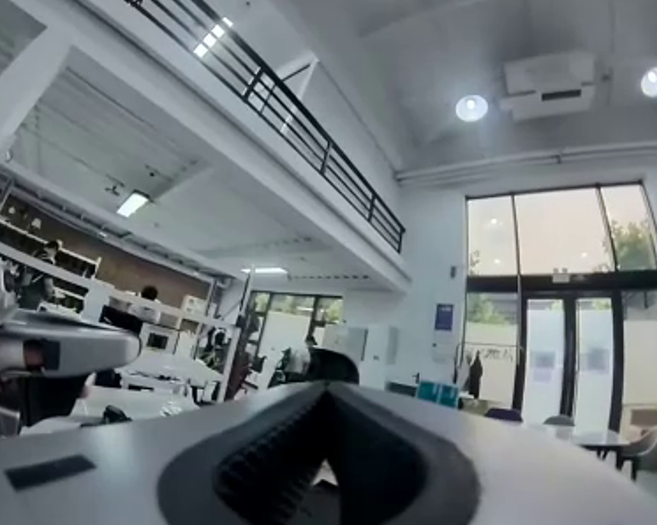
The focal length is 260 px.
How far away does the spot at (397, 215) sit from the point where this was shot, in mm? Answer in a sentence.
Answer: From where the picture was taken, the spot at (397, 215) is about 5229 millimeters away.
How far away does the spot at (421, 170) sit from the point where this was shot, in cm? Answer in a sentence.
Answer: The camera is separated from the spot at (421, 170) by 500.6 centimeters.
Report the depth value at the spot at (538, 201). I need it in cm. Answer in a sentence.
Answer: Seen from the camera, the spot at (538, 201) lies at a depth of 413.4 centimeters.
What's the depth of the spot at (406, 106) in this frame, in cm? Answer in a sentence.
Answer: The estimated depth of the spot at (406, 106) from the camera is 473.0 centimeters.
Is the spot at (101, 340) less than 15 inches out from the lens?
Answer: Yes.
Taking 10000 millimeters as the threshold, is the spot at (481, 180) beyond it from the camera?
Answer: No.
